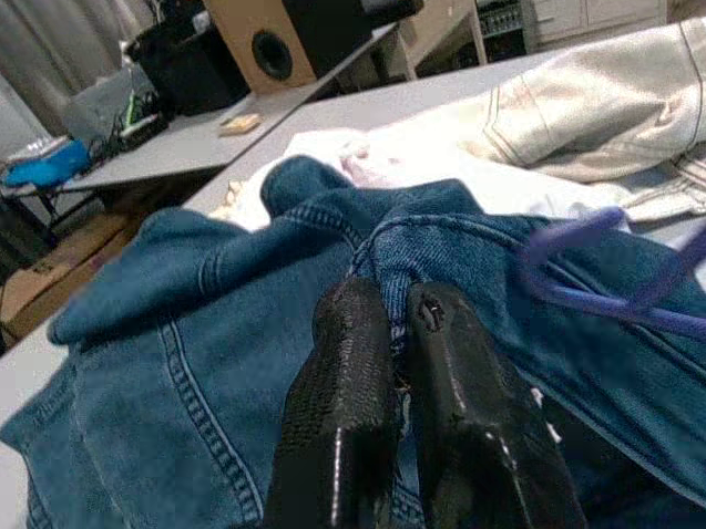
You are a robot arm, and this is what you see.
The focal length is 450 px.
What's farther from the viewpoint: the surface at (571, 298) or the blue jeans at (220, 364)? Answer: The blue jeans at (220, 364).
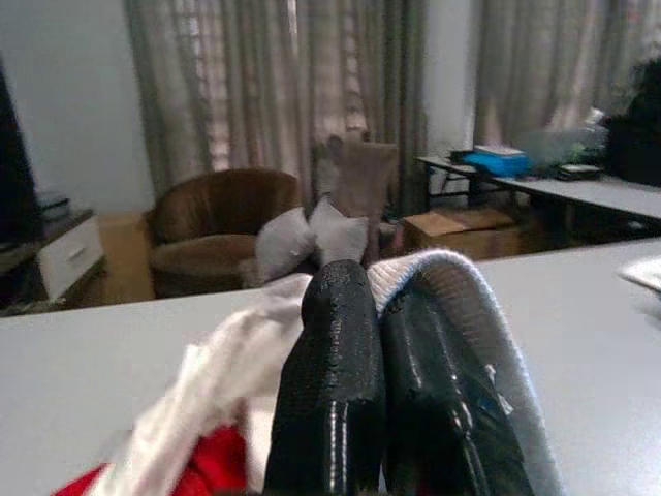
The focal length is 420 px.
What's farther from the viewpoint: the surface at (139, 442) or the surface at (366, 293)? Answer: The surface at (139, 442).
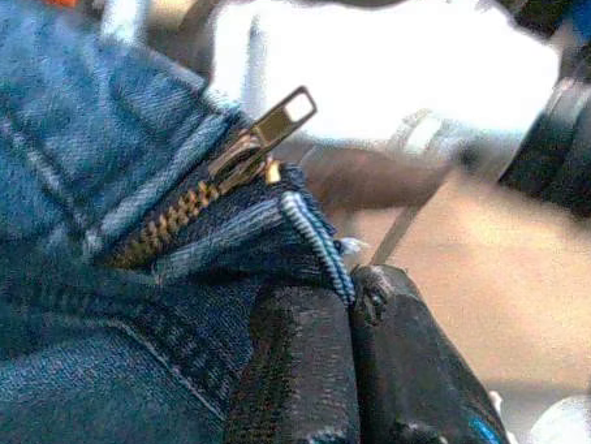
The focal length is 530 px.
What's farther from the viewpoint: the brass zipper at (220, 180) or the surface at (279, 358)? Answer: The brass zipper at (220, 180).
